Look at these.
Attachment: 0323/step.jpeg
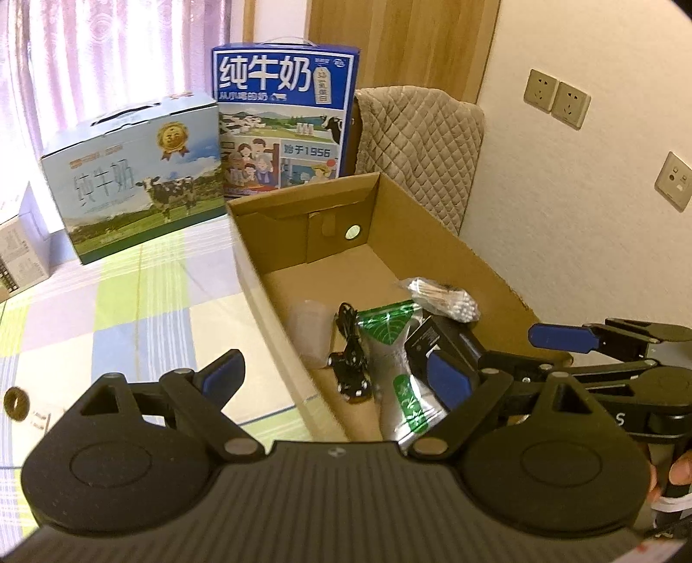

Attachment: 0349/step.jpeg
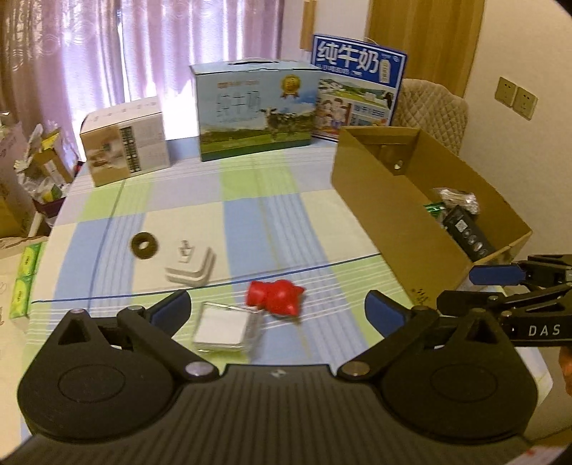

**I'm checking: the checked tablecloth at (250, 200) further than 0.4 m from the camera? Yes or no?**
Yes

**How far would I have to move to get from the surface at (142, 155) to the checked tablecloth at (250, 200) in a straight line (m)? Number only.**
0.254

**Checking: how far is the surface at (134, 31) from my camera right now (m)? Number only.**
0.929

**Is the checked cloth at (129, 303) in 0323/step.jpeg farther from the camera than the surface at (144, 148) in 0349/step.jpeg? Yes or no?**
No

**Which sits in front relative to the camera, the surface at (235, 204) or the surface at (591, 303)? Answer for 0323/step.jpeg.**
surface at (235, 204)

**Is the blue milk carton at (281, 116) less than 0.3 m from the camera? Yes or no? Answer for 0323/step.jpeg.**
No

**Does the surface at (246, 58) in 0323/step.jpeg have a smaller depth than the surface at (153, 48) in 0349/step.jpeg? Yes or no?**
Yes

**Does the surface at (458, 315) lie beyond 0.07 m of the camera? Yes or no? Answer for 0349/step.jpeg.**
Yes

